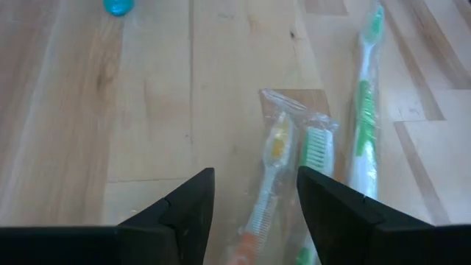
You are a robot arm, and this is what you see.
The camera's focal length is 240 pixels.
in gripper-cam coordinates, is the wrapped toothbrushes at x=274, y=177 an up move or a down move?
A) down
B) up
A
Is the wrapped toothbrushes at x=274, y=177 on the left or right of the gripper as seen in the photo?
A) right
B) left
A
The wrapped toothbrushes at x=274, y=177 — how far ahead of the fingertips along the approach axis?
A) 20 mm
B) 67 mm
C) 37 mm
A
